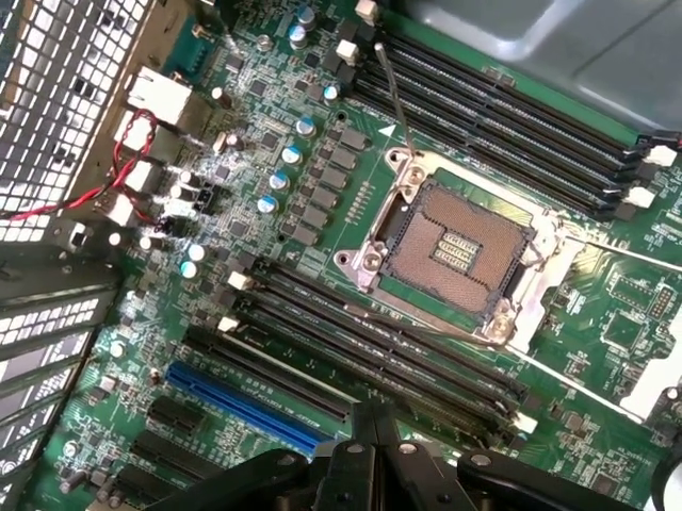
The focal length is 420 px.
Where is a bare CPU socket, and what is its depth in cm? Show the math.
Pixel: (459, 250)
Edge pixels: (403, 224), (510, 277)
Span in pixels = sqrt((510 - 403)^2 + (277 - 224)^2) = 119 px
Actual span ≈ 5.8 cm
Depth = focal length * actual span / span in pixels = 420 * 5.8 / 119 = 20.5 cm
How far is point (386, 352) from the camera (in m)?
0.204
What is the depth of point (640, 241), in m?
0.202
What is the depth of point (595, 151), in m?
0.200
